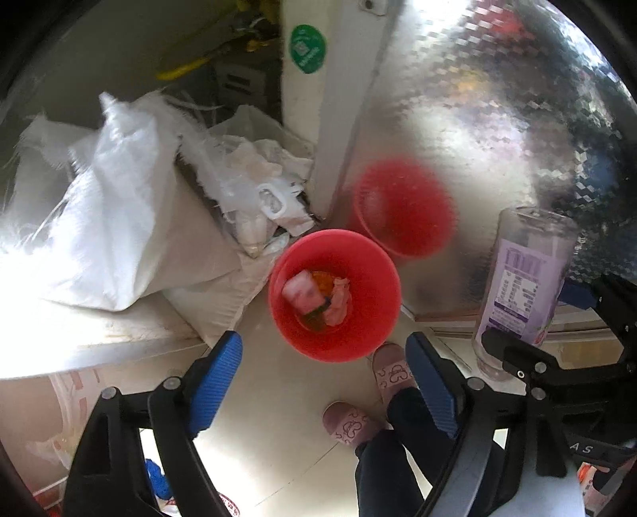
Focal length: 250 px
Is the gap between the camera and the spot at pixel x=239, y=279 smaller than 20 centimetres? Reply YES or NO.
NO
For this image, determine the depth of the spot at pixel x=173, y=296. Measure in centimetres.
About 41.5 centimetres.
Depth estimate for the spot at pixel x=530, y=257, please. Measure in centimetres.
It's about 8.6 centimetres away.
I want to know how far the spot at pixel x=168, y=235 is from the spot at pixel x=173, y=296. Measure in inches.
9.9 inches
